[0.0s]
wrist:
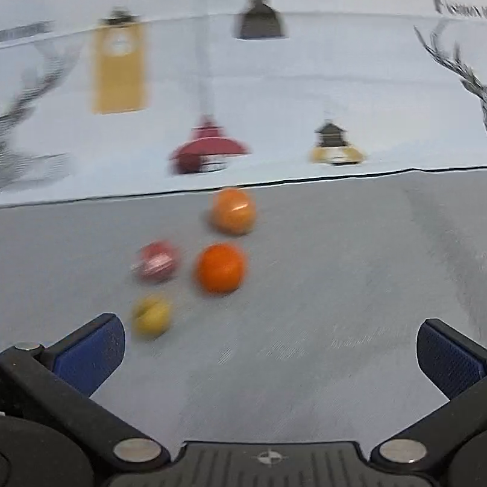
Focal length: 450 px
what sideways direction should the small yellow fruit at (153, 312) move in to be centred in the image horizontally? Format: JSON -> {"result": "right"}
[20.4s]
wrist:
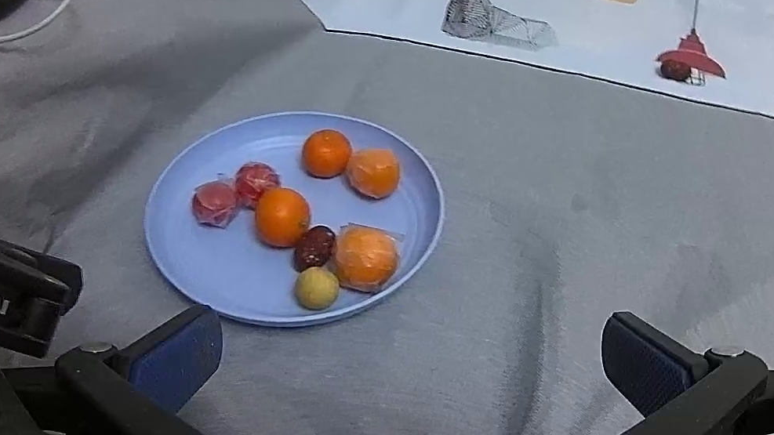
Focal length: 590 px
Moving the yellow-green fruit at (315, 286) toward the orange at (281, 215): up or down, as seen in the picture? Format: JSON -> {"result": "up"}
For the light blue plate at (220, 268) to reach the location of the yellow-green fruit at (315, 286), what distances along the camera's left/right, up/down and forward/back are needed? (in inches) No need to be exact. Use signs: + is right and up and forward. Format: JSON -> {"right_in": 3, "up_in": 0, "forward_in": -1}
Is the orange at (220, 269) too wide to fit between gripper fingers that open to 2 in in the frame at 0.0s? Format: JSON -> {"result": false}
